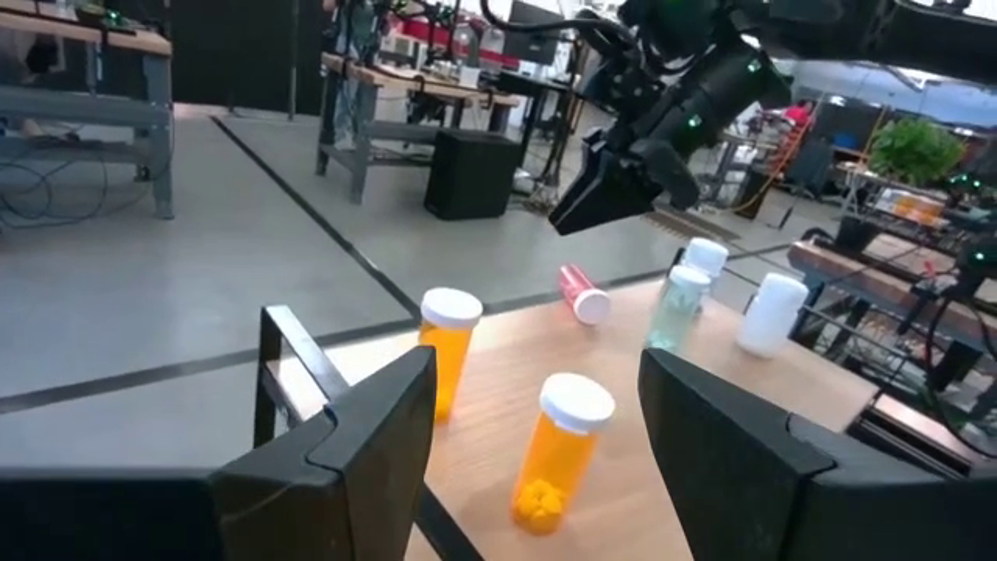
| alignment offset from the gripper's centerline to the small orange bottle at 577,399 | Right 0.017 metres; down 0.045 metres. |
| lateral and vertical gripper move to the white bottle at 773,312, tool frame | Right 0.198 metres; down 0.096 metres. |
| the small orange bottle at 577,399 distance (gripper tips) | 0.077 metres. |
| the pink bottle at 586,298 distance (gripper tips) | 0.286 metres. |
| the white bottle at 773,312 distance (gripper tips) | 0.340 metres. |
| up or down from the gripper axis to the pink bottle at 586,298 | Down. |
